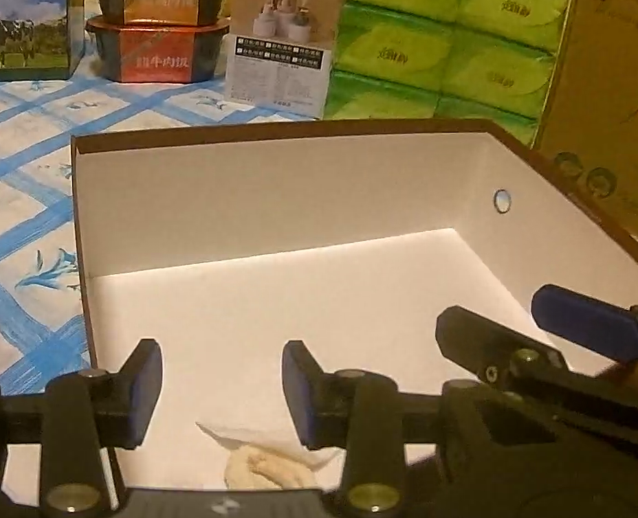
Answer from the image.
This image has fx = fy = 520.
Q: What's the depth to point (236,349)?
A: ~0.33 m
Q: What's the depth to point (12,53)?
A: ~0.58 m
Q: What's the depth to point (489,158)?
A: ~0.43 m
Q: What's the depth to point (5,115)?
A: ~0.53 m
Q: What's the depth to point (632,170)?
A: ~0.53 m
